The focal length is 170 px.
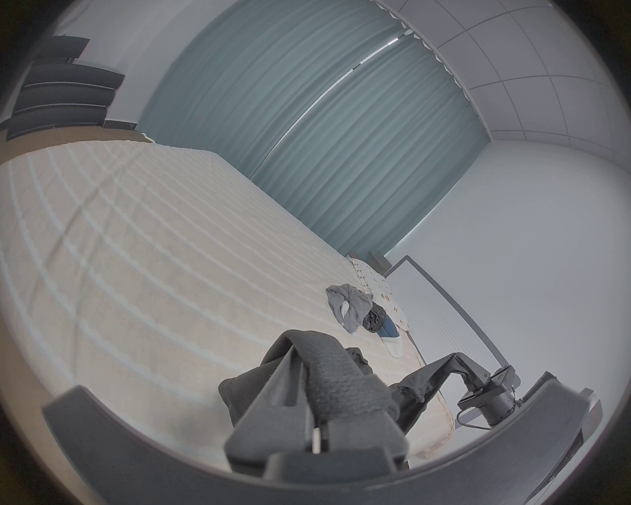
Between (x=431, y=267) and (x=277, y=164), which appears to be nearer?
(x=431, y=267)

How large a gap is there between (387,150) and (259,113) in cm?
127.1

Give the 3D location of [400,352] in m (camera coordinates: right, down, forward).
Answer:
(0.445, 0.517, 0.746)

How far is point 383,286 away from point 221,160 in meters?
1.666

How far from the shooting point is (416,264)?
1.486 m

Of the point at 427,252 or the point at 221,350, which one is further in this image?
the point at 427,252

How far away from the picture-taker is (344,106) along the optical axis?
49.59 inches

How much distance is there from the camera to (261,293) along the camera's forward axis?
0.455 m

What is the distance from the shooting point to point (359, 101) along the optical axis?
123.6 cm

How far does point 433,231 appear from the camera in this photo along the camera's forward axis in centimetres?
155.2

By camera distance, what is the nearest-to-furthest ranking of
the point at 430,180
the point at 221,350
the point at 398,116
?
1. the point at 221,350
2. the point at 398,116
3. the point at 430,180

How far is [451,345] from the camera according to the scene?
831 millimetres

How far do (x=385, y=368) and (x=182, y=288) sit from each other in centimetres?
75.6

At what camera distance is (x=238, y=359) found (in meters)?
0.269

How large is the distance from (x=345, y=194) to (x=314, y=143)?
57.8 centimetres

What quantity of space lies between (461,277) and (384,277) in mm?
768

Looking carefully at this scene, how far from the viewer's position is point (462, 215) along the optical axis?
133.1 cm

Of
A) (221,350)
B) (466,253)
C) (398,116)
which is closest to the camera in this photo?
(221,350)

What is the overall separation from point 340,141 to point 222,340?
1.705m

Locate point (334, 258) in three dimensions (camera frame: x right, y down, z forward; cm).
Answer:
(15.1, 4.9, 127.7)

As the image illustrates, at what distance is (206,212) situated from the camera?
0.519 meters

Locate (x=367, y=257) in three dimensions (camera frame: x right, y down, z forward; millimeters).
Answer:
(630, 67, 1993)

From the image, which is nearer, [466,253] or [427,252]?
[466,253]
